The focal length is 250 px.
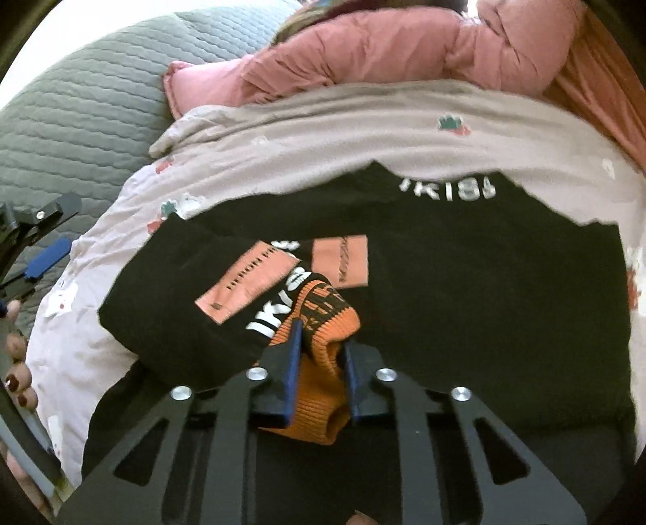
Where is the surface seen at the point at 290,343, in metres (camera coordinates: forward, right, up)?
(0.099, -0.013, -0.032)

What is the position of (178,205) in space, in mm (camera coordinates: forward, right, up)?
(317, -210, 88)

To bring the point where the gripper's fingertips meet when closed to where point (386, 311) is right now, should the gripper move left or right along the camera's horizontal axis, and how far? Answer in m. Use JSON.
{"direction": "right", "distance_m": 0.038}

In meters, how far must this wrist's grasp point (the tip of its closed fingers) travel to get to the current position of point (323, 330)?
0.02

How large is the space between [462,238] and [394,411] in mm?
143

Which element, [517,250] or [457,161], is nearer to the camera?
[517,250]

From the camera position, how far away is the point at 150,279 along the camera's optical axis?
174mm

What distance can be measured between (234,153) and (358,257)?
0.32 metres

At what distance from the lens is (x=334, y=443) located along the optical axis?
10.2 centimetres

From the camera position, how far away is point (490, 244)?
0.496 feet

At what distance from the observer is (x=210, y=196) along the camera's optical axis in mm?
305

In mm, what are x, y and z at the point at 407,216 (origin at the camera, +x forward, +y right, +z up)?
(187, 69, 39)

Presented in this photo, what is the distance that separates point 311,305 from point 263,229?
117 mm

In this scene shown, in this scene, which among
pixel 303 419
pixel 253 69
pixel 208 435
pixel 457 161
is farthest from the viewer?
pixel 253 69

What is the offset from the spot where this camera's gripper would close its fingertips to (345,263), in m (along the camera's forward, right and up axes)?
(0.045, 0.016, 0.038)

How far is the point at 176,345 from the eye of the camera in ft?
0.45

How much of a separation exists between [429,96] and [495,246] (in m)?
0.31

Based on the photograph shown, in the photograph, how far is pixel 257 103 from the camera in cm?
43.8

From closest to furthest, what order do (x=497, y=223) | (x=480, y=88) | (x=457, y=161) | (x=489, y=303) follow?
(x=489, y=303), (x=497, y=223), (x=457, y=161), (x=480, y=88)

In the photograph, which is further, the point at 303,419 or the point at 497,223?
the point at 497,223

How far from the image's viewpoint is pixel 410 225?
18.1cm

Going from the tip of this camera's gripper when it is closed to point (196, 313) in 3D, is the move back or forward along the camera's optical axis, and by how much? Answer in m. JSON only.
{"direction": "forward", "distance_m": 0.021}

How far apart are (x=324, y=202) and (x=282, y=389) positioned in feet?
0.57

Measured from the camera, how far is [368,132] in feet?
0.95

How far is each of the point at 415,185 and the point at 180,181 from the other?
1.199ft

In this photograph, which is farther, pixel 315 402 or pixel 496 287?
pixel 496 287

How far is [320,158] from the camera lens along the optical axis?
11.03 inches
